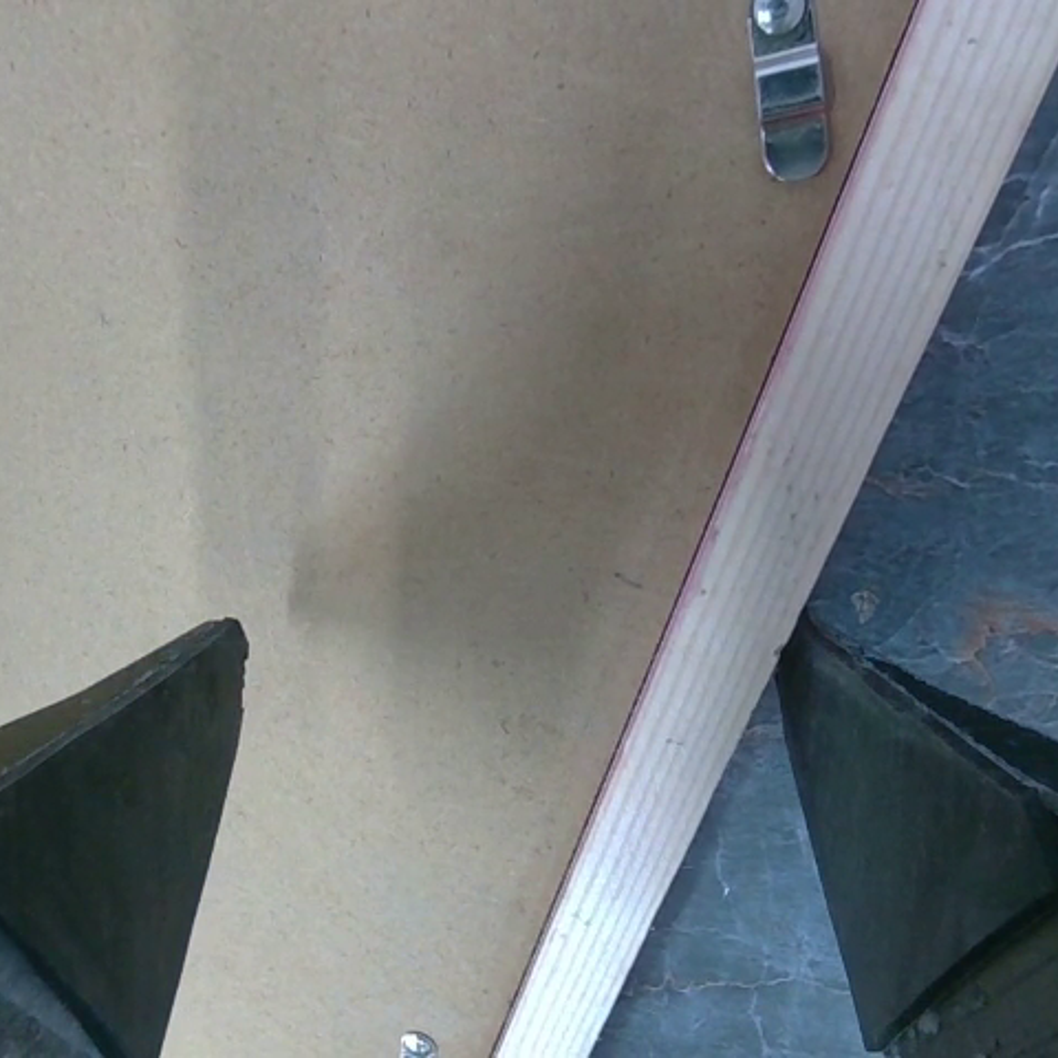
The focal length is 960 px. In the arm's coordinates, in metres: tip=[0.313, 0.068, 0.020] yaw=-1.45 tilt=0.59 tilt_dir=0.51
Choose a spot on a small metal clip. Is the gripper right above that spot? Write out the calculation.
Small metal clip: pixel (794, 65)
Where the gripper would land: (531, 603)
Gap right in the picture ≈ 0.035 m
Gap up in the picture ≈ 0.081 m
Picture right, in the arm's axes = (cos(yaw), sin(yaw)) = (cos(-1.45), sin(-1.45)) = (0.121, -0.993)
Picture up, in the arm's axes = (-sin(yaw), cos(yaw)) = (0.993, 0.121)
Move = gap right * picture right + gap up * picture up = 0.035 * (0.121, -0.993) + 0.081 * (0.993, 0.121) = (0.085, -0.025) m
Target = tip + move = (0.313, 0.068) + (0.085, -0.025) = (0.398, 0.043) m
Length of the move = sqrt(0.085^2 + (-0.025)^2) = 0.089 m
Lined up (within 0.02 m)? 0.089 >= 0.02, so no
